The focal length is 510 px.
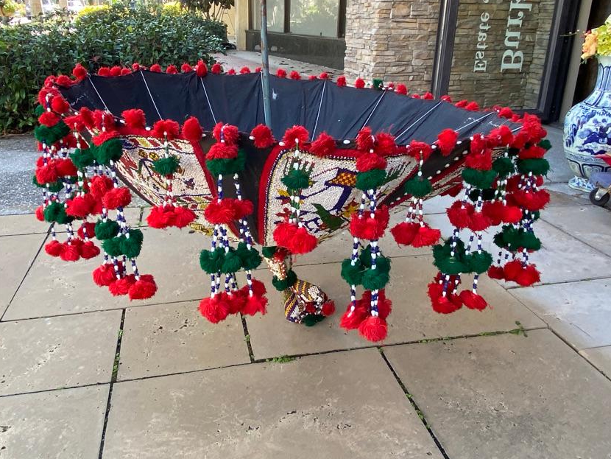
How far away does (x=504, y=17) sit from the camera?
21.3ft

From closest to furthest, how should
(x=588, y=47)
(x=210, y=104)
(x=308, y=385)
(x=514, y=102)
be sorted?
(x=308, y=385) → (x=210, y=104) → (x=588, y=47) → (x=514, y=102)

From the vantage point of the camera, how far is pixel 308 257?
10.6 ft

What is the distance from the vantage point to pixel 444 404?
202cm

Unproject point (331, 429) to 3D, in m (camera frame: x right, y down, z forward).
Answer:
(0.09, 0.72, 1.87)

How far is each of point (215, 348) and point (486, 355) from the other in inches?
47.8

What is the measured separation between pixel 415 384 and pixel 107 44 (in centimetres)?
559

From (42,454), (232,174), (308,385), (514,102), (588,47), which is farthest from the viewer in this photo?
(514,102)

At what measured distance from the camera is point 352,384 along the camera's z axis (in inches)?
83.0

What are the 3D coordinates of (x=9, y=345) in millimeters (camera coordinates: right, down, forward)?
(-1314, 516, 2274)

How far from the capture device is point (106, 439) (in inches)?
70.5

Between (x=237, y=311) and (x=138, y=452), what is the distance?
591mm

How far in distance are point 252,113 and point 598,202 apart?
304 centimetres

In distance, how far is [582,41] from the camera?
5.98 metres

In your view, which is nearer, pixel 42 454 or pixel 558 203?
pixel 42 454

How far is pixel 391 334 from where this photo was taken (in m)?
2.46

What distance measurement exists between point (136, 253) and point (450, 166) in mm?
990

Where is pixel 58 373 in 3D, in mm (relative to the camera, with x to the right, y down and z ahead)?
(-1016, 593, 2109)

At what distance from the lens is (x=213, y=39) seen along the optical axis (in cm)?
666

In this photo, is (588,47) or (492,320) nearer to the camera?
(492,320)

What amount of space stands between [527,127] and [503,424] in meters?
1.08

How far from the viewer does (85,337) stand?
235 centimetres

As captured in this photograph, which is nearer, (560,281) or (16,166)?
(560,281)
